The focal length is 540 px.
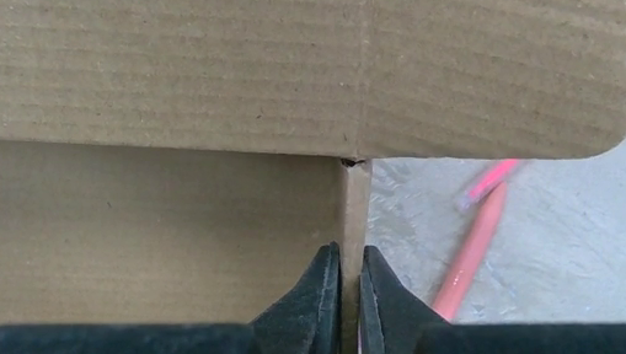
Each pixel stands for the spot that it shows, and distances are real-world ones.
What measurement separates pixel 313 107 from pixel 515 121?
0.04 m

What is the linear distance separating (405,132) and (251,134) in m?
0.03

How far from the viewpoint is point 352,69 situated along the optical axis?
90 mm

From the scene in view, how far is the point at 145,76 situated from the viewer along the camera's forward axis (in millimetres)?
95

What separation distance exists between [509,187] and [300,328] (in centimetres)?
22.2

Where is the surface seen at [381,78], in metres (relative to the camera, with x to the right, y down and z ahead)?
(0.012, -0.017, 0.090)

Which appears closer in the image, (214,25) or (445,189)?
(214,25)

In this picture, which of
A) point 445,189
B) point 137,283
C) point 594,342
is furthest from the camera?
point 445,189

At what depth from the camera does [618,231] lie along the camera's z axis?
0.29 m

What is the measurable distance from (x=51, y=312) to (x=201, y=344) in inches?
7.04

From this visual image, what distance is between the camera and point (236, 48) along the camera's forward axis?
0.09 m

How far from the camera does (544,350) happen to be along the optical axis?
1.34 inches

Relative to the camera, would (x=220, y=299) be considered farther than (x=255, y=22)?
Yes

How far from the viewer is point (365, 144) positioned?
9.6cm

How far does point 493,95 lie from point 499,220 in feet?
0.66

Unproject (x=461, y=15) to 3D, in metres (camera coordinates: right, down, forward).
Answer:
(0.024, -0.026, 0.084)

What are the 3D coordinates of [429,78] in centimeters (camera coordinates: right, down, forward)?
(2.0, -1.7, 8.9)

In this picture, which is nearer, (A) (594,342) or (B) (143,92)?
(A) (594,342)

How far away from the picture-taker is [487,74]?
0.288ft

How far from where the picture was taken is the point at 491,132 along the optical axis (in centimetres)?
9.3

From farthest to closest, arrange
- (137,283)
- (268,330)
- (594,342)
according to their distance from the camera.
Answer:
(137,283) > (268,330) > (594,342)

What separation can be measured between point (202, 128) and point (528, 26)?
5.9 centimetres

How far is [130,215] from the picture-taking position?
186 millimetres
